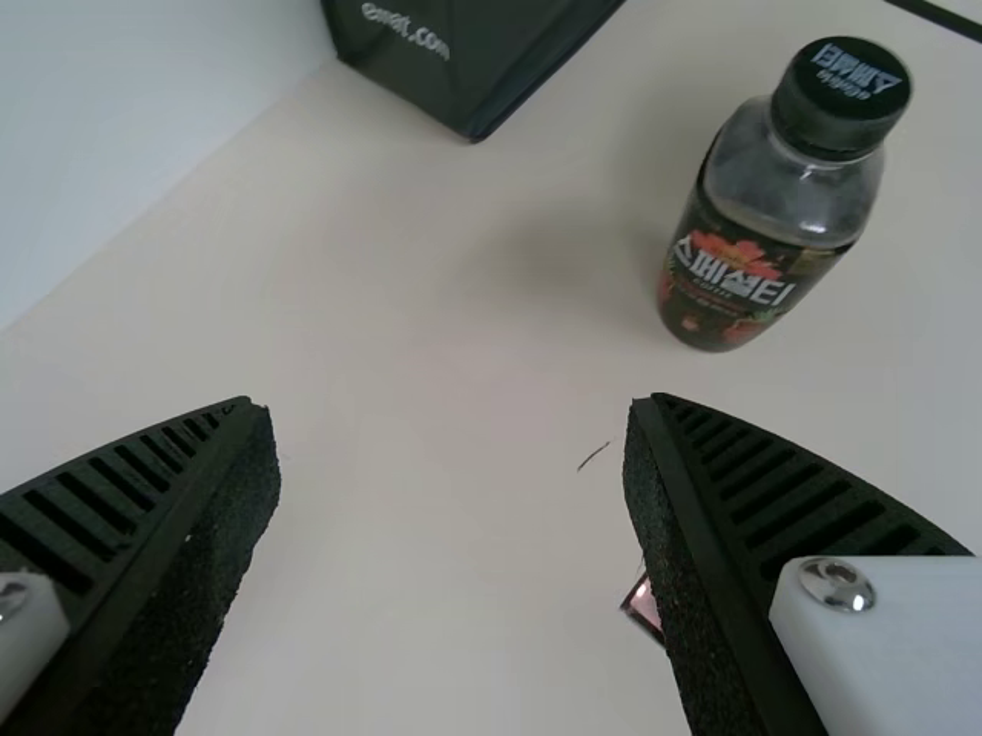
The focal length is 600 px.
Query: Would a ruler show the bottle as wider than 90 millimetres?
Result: No.
